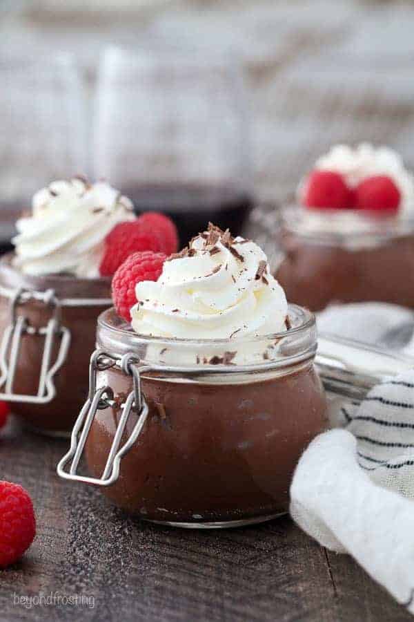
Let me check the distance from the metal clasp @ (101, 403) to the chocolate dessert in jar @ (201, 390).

~3.7 cm.

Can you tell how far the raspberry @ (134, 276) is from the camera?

~49.2 cm.

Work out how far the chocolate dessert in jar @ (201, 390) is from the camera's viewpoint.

~46.5 cm.

